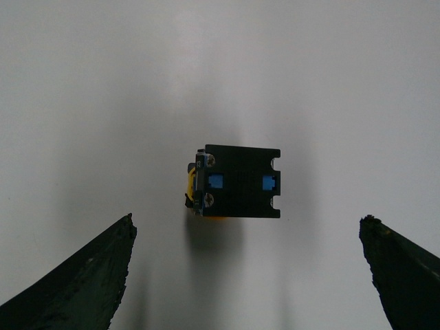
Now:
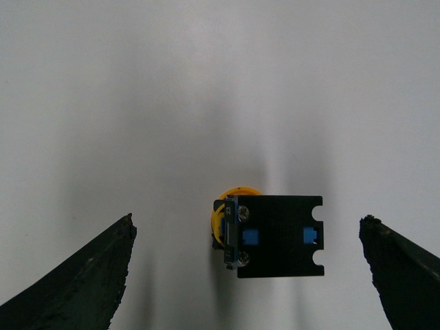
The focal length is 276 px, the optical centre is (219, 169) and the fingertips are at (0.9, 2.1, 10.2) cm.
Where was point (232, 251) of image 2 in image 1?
[201, 199]
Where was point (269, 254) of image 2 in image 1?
[232, 197]
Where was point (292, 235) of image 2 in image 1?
[253, 181]
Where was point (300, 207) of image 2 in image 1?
[261, 158]
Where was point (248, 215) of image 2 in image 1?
[214, 163]
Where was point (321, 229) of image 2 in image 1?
[278, 178]
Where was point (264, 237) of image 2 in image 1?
[227, 182]
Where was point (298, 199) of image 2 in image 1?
[259, 150]
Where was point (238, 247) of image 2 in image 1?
[204, 190]
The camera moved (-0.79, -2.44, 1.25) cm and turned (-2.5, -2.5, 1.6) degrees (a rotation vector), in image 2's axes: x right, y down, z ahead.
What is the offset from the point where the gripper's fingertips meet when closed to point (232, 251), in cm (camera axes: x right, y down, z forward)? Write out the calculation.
Same point in image 1: (201, 199)
Lens distortion: small
Without the rotation = (201, 199) rotated by (2.5, 2.5, -1.6) degrees = (214, 187)
Shift in y = 187 - 251 = -64 px
Pixels from centre = 187 - 169 = 18 px
Depth = (focal length × move down - pixels from centre × move ahead) / shift = (276 × (-2.44) - 18 × 1.25) / (-64) = (-673.44 - 22.5) / (-64) = -695.94 / (-64) = 10.9 cm
Right of the camera = (x - centre x) × depth / focal length = (232 - 219) × 10.9 / 276 = 0.5 cm
Down from the camera = (y - centre y) × depth / focal length = (251 - 169) × 10.9 / 276 = 3.2 cm
Offset = (right, down, depth) - fingertips = (0.5, 3.2, 10.9) - (0.9, 2.1, 10.2) = (-0.4, 1.1, 0.7) cm
Between the fingers? maybe
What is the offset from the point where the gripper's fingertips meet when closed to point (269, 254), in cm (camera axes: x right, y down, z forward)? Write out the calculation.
Same point in image 1: (232, 197)
Lens distortion: small
Without the rotation = (232, 197) rotated by (2.5, 2.5, -1.6) degrees = (245, 184)
Shift in y = 184 - 254 = -70 px
Pixels from centre = 184 - 169 = 15 px
Depth = (focal length × move down - pixels from centre × move ahead) / shift = (276 × (-2.44) - 15 × 1.25) / (-70) = (-673.44 - 18.75) / (-70) = -692.19 / (-70) = 9.9 cm
Right of the camera = (x - centre x) × depth / focal length = (269 - 219) × 9.9 / 276 = 1.8 cm
Down from the camera = (y - centre y) × depth / focal length = (254 - 169) × 9.9 / 276 = 3.0 cm
Offset = (right, down, depth) - fingertips = (1.8, 3.0, 9.9) - (0.9, 2.1, 10.2) = (0.9, 0.9, -0.3) cm
Between the fingers? yes
